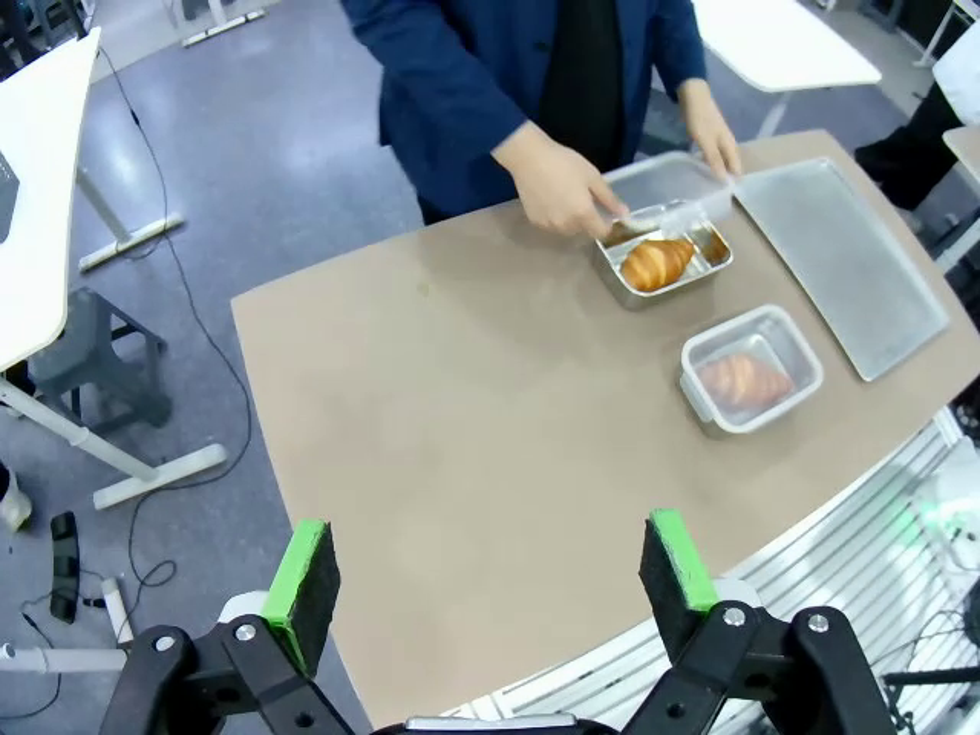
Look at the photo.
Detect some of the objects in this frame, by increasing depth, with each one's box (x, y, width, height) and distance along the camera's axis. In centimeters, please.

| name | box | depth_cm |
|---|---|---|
| croissant | [698, 354, 95, 56] | 66.5 |
| croissant | [622, 239, 72, 53] | 71.6 |
| plastic container with lid | [680, 305, 144, 128] | 71.8 |
| plastic container with lid | [593, 152, 140, 157] | 75.3 |
| metal tray | [591, 201, 142, 110] | 75.7 |
| metal tray | [735, 159, 214, 222] | 79.4 |
| white desk | [0, 29, 227, 479] | 95.9 |
| white desk | [694, 0, 186, 138] | 110.6 |
| gray plastic stool | [29, 288, 143, 144] | 119.6 |

